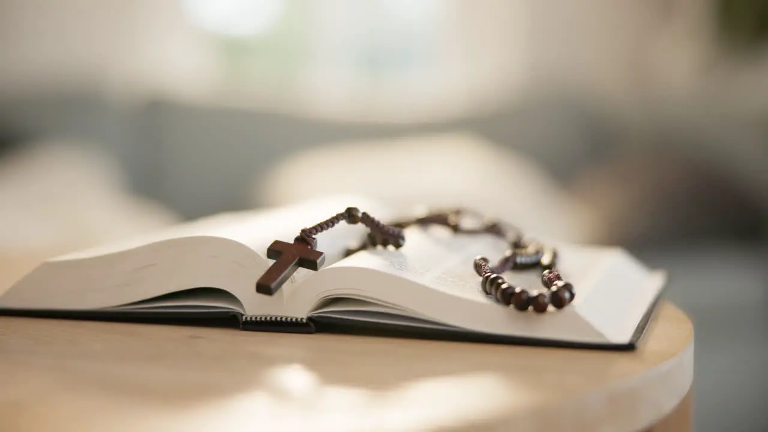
Distance of the book spine at pixel x=276, y=324 relative to the cross pendant at pixel x=287, y=264, in centimeters? A rough figure will do. Write numbers in words.
three centimetres
